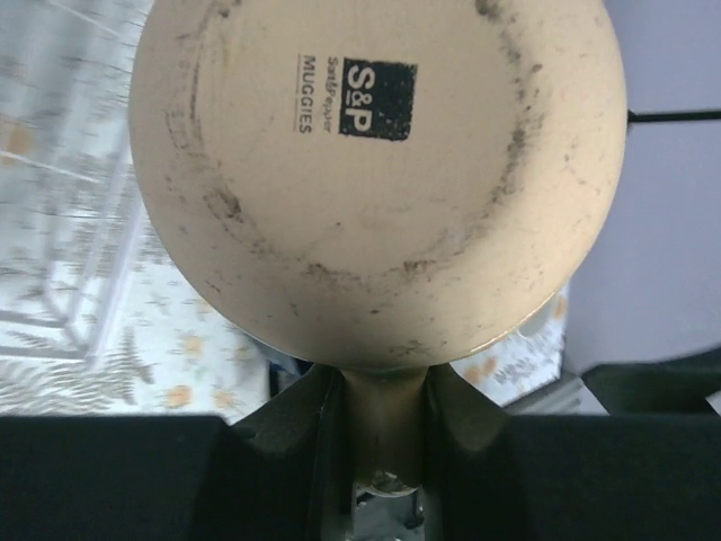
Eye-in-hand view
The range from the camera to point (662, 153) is 0.665 metres.
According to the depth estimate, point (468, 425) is 0.075 metres from the camera.
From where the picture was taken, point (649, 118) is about 0.441 metres away.
